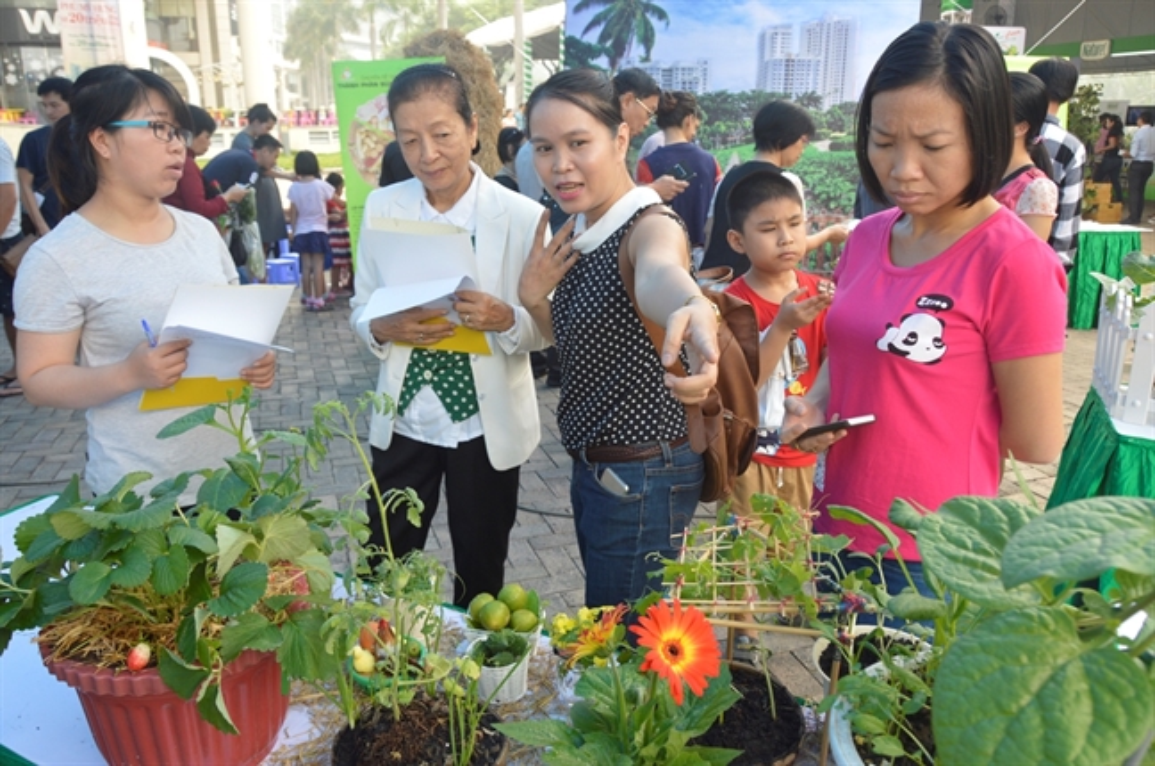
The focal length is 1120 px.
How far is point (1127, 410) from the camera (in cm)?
238.7
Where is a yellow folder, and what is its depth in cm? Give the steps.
Pixel: (191, 392)
Opposite edges: (141, 401), (246, 383)
Size in pixels = sqrt((246 - 141)**2 + (401 - 383)**2) = 107 px
Physical size ~ 17.8 cm
Depth = focal length * physical size / size in pixels = 1120 * 17.8 / 107 = 186.3 cm
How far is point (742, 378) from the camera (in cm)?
179.9
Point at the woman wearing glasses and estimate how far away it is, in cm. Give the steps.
Pixel: (120, 277)
Opposite edges: (116, 66), (120, 476)
Size in pixels = sqrt((120 - 116)**2 + (476 - 66)**2) = 410 px
Physical size ~ 67.2 cm
Depth = focal length * physical size / size in pixels = 1120 * 67.2 / 410 = 183.6 cm
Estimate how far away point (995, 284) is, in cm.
150.0
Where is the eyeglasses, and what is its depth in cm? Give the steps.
Pixel: (157, 129)
Opposite edges: (109, 123), (191, 138)
Size in pixels = sqrt((191 - 109)**2 + (138 - 123)**2) = 83 px
Physical size ~ 13.8 cm
Depth = focal length * physical size / size in pixels = 1120 * 13.8 / 83 = 186.2 cm
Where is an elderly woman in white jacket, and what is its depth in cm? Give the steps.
Pixel: (453, 385)
Opposite edges: (442, 65), (464, 604)
Size in pixels = sqrt((464 - 442)**2 + (604 - 65)**2) = 539 px
Physical size ~ 99.2 cm
Depth = focal length * physical size / size in pixels = 1120 * 99.2 / 539 = 206.1 cm
